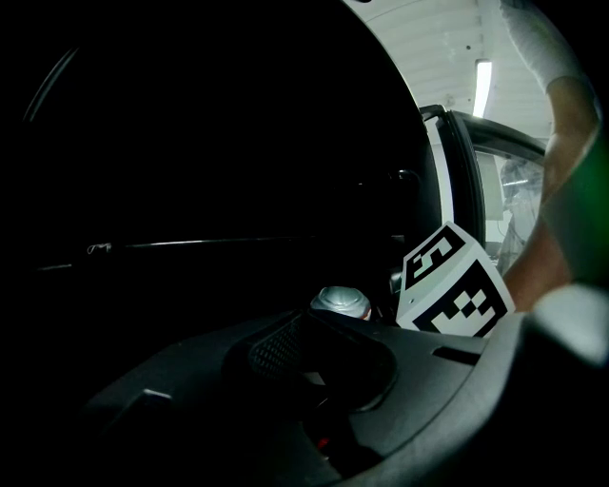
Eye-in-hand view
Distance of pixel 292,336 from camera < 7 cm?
No
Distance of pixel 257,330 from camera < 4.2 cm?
No
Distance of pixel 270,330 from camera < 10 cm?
Yes
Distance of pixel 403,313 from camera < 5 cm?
No
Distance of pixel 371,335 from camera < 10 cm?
Yes
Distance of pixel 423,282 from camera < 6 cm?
No
